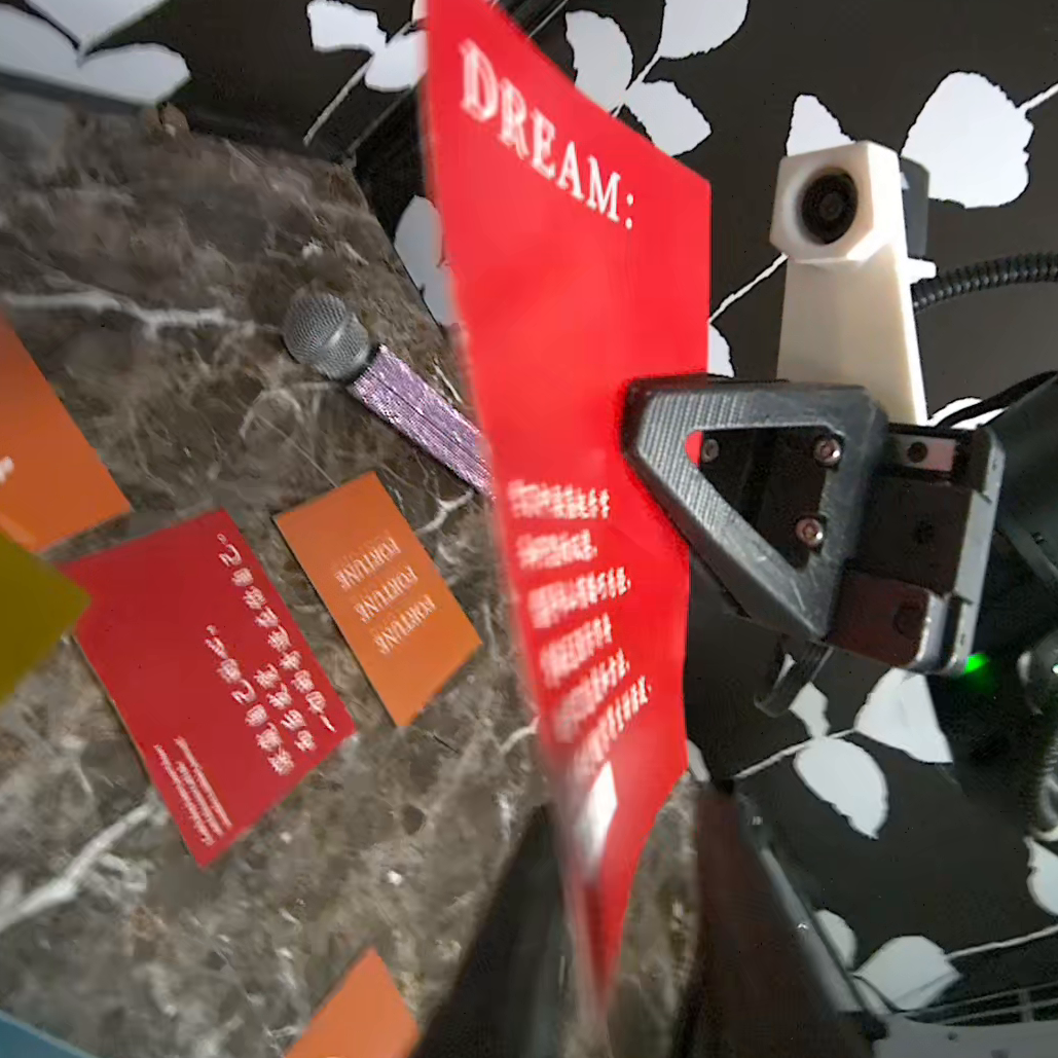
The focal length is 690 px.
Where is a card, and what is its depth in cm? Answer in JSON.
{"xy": [231, 708], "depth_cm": 34.5}
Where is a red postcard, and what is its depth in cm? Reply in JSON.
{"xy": [574, 216], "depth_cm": 12.6}
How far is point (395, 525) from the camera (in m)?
0.496
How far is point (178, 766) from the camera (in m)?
0.313
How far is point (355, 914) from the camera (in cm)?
34.8
